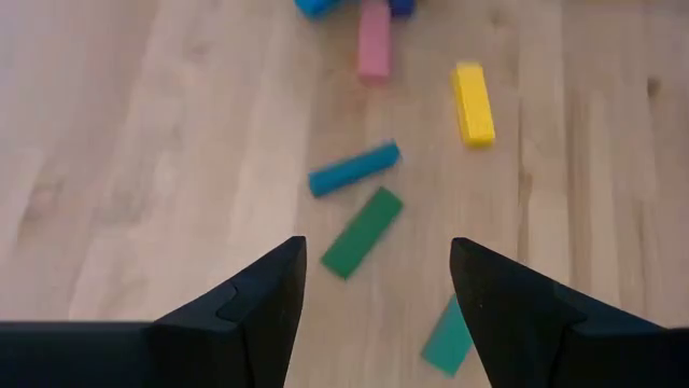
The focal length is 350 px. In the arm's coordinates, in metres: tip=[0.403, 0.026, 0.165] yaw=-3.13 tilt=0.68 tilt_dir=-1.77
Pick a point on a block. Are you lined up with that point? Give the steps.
Block: at (346, 253)
Where the gripper would land if lowered straight down: (325, 288)
Error right in the image ≈ 0.013 m
Error up in the image ≈ 0.024 m
Image right, in the arm's axes = (cos(yaw), sin(yaw)) = (cos(-3.13), sin(-3.13)) = (-1.000, -0.012)
Image up, in the arm's axes = (-sin(yaw), cos(yaw)) = (0.012, -1.000)
Move = error right × image right + error up × image up = 0.013 × (-1.000, -0.012) + 0.024 × (0.012, -1.000) = (-0.013, -0.024) m
Goal = tip + move = (0.403, 0.026) + (-0.013, -0.024) = (0.390, 0.002) m
Distance to move = √((-0.013)² + (-0.024)²) = 0.027 m
Lined up (within 0.02 m)? 0.027 ≥ 0.02, so no
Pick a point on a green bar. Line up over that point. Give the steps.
Green bar: at (448, 344)
Where the gripper would land if lowered straight down: (325, 288)
Error right in the image ≈ 0.090 m
Error up in the image ≈ -0.039 m
Image right, in the arm's axes = (cos(yaw), sin(yaw)) = (cos(-3.13), sin(-3.13)) = (-1.000, -0.012)
Image up, in the arm's axes = (-sin(yaw), cos(yaw)) = (0.012, -1.000)
Move = error right × image right + error up × image up = 0.090 × (-1.000, -0.012) + (-0.039) × (0.012, -1.000) = (-0.090, 0.038) m
Goal = tip + move = (0.403, 0.026) + (-0.090, 0.038) = (0.313, 0.064) m
Distance to move = √((-0.090)² + 0.038²) = 0.098 m
Already lined up (within 0.02 m)? 0.098 ≥ 0.02, so no
